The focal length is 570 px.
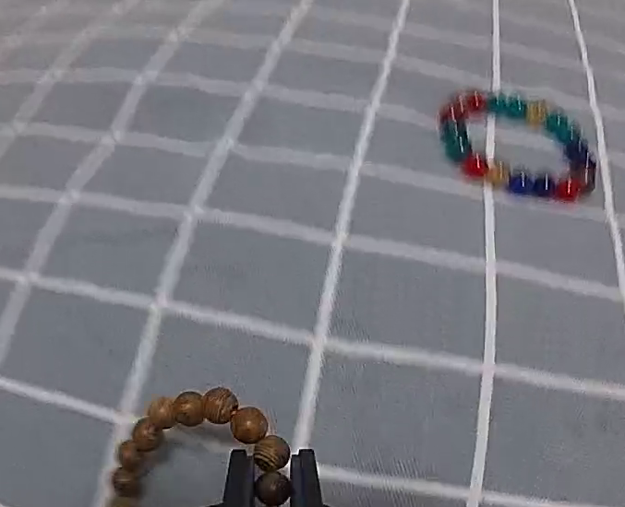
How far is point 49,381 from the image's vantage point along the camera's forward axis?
158mm

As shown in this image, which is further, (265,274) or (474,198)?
(474,198)

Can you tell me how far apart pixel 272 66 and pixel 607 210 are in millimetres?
156

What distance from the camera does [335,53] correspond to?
25.8 centimetres

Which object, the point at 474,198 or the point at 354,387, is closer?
the point at 354,387

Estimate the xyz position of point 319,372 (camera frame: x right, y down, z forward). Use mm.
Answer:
(2, 34, 162)

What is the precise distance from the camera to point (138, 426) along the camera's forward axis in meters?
0.143

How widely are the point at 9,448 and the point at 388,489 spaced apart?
0.112 meters

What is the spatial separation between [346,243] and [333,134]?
0.055 meters

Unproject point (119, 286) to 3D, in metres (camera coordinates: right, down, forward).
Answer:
(-0.062, 0.010, 0.178)

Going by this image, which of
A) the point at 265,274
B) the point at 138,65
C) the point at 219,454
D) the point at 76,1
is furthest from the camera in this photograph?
the point at 76,1

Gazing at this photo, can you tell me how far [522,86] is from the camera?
251 millimetres

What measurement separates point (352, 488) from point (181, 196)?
0.382 ft

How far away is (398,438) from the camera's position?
0.151 metres

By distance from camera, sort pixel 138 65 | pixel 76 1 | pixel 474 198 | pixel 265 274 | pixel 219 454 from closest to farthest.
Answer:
pixel 219 454
pixel 265 274
pixel 474 198
pixel 138 65
pixel 76 1

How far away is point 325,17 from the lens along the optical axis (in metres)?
0.280

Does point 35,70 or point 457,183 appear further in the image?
point 35,70

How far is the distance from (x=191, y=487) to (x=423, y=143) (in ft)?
0.505

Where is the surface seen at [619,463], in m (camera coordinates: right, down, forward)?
(0.093, 0.059, 0.144)

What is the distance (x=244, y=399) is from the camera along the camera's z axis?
0.157m

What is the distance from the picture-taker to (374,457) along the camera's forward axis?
0.148 m

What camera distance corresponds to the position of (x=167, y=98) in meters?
0.236

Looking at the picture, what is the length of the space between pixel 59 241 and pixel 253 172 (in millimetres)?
75
